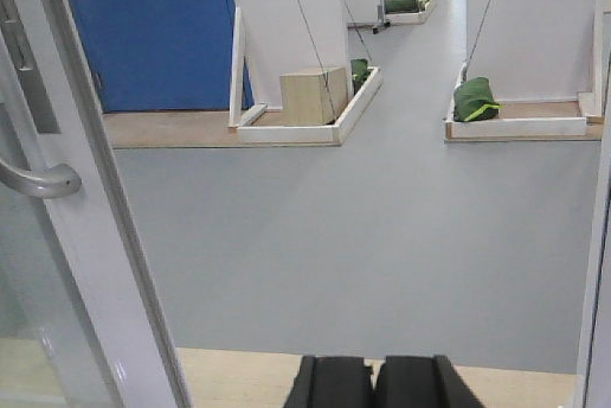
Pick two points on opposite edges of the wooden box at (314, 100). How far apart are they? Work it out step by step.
True span ≈ 26.7 cm
Endpoints: (314, 68), (314, 125)
Span in the image = 125 - 68 = 57 px
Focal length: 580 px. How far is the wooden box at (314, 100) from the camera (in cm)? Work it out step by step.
Distance = focal length · true span / span in the image = 580 · 26.7 / 57 = 271.7 cm
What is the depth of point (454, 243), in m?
1.909
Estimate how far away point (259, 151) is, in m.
2.852
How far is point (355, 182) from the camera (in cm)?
242.5
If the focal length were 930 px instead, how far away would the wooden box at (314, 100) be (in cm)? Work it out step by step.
Distance = focal length · true span / span in the image = 930 · 26.7 / 57 = 435.6 cm
